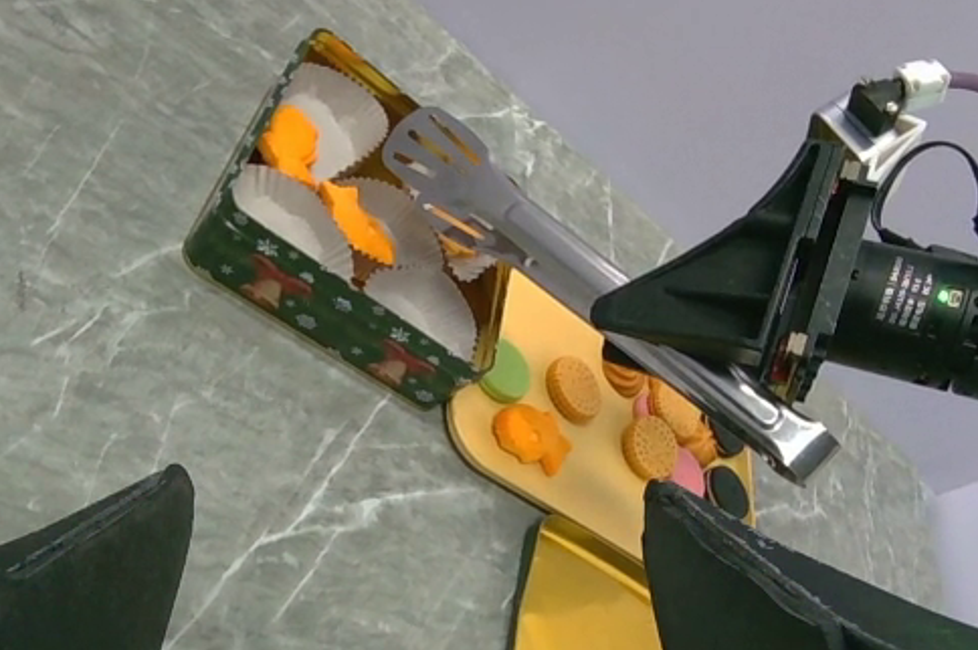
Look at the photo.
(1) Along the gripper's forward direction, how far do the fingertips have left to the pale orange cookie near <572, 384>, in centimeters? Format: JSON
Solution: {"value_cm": 28.2}
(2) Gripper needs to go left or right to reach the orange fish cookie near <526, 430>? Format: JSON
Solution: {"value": "right"}
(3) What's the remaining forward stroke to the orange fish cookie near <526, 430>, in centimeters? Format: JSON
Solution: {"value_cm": 22.2}
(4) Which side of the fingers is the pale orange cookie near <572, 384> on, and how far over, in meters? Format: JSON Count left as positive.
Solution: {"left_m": -0.091}
